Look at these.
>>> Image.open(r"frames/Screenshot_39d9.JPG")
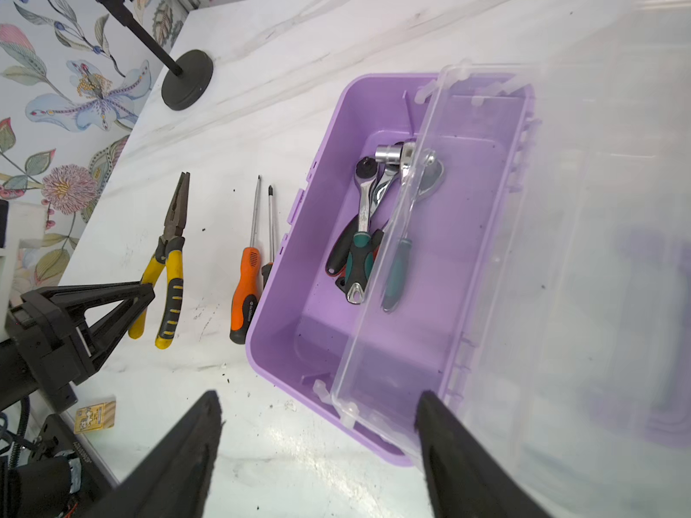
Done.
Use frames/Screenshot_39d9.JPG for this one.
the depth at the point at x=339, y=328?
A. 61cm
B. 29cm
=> B
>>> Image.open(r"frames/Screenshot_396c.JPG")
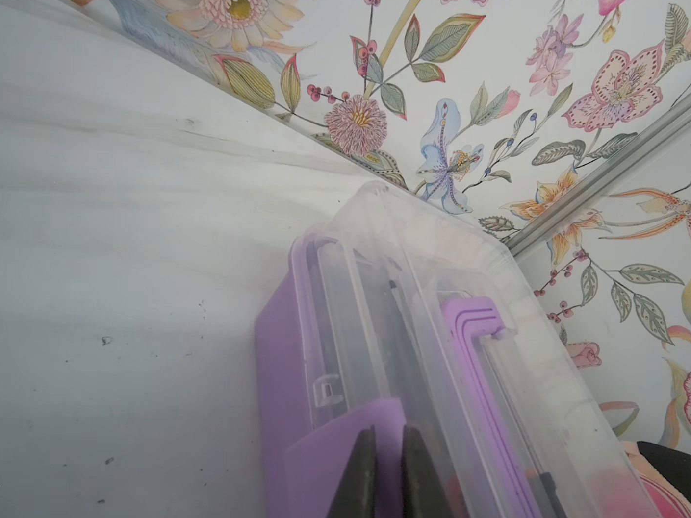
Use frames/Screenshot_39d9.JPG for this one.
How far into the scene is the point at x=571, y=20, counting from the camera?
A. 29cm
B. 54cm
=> A
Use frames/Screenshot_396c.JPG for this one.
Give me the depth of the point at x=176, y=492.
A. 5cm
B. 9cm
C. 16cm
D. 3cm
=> C
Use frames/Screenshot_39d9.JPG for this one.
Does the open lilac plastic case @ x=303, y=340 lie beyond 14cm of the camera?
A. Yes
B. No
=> A
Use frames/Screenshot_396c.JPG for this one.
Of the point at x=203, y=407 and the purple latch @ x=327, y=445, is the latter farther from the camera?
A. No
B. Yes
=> A
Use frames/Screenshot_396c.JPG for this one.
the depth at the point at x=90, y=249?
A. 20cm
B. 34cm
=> A
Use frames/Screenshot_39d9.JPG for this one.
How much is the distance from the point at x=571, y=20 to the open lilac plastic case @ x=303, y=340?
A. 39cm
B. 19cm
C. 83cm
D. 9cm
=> A
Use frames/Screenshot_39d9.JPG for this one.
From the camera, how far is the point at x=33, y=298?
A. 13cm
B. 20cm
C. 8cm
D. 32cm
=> B
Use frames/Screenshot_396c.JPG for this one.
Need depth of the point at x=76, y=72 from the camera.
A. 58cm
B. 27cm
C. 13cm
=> B
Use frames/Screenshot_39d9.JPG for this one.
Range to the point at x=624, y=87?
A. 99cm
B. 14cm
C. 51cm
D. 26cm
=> D
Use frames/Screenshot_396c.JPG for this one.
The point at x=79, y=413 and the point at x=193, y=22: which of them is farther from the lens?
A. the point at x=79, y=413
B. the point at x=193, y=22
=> B
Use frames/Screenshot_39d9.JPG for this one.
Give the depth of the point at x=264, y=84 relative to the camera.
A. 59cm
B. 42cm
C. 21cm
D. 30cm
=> B
